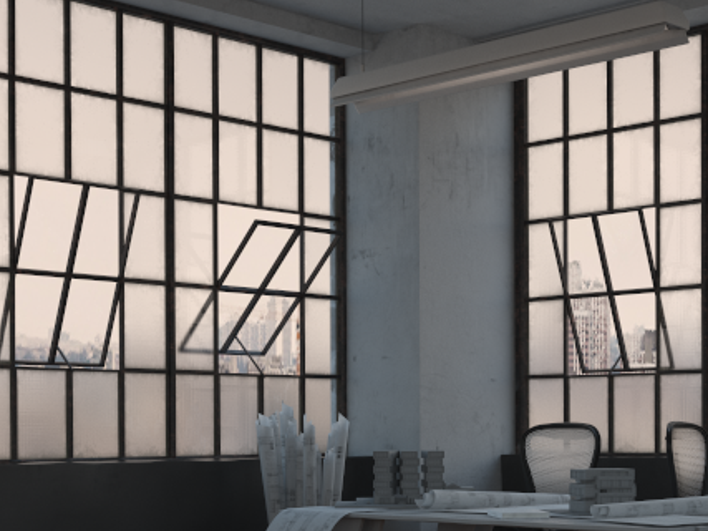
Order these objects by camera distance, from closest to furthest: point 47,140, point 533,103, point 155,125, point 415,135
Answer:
1. point 47,140
2. point 155,125
3. point 415,135
4. point 533,103

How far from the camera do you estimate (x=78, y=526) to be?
676 centimetres

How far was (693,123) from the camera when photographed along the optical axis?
7.90m

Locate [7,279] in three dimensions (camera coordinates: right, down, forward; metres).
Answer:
(-1.62, 0.07, 6.94)

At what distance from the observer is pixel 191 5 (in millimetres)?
7569

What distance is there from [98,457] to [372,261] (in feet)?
6.59

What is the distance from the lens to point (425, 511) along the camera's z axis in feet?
20.4

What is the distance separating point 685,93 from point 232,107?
7.92 ft

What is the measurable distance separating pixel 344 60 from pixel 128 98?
5.10 ft

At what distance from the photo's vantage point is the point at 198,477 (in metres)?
7.28

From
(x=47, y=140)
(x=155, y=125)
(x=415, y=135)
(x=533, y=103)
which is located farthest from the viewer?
(x=533, y=103)

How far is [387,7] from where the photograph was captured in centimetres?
792

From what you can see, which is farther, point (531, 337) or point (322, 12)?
point (531, 337)

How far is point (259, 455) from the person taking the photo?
25.9 ft

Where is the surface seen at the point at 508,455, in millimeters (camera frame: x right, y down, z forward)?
(890, 1092, 8399)

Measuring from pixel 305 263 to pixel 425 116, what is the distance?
104 centimetres

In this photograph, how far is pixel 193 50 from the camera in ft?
25.8

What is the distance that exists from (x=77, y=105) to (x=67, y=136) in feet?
0.58

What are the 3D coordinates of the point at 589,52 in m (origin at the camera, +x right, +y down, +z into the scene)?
(0.98, -0.88, 6.24)

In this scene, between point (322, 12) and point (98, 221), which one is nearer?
point (98, 221)

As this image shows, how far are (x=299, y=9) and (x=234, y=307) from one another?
5.28ft

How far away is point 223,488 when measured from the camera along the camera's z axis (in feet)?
24.2

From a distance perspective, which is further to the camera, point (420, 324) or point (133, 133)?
point (420, 324)
